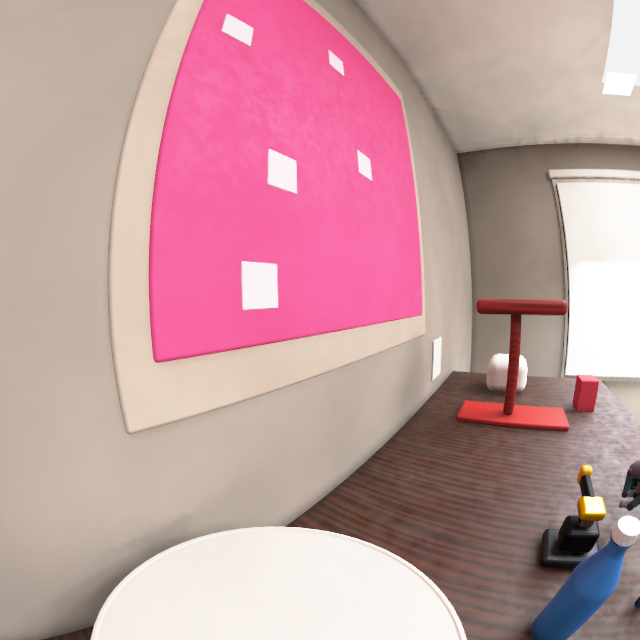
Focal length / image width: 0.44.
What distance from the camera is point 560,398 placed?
906mm

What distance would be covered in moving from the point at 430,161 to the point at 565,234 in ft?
4.639

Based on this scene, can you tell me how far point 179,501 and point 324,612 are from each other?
0.783ft

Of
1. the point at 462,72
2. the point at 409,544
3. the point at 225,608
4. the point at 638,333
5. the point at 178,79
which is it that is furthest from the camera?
the point at 638,333

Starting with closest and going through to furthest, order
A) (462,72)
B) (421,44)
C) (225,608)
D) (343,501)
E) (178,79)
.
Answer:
(225,608), (178,79), (343,501), (421,44), (462,72)

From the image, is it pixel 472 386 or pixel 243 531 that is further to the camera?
pixel 472 386

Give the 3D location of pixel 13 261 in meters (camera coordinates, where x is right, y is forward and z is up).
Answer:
(-0.300, 0.157, 0.057)

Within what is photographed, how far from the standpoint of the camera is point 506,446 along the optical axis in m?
0.665

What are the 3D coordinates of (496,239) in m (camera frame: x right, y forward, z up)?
(1.492, 2.021, 0.681)

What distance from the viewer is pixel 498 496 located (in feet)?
1.525

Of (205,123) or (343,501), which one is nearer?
(205,123)

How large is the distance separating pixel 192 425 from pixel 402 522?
443mm

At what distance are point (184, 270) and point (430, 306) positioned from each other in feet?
3.385

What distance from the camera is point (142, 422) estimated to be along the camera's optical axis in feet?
0.897

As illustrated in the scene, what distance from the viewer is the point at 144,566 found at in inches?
7.92

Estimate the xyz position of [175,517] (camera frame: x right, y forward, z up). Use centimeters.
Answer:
(-20.1, 29.3, -27.5)

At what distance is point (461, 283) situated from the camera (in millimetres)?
1771

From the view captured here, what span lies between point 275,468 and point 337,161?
638 mm

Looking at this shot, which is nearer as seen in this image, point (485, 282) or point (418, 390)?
point (418, 390)

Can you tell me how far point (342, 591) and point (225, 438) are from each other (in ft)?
0.855

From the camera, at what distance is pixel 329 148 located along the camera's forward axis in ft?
1.785

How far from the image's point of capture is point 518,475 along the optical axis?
0.517m

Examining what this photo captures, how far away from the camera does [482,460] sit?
625 mm
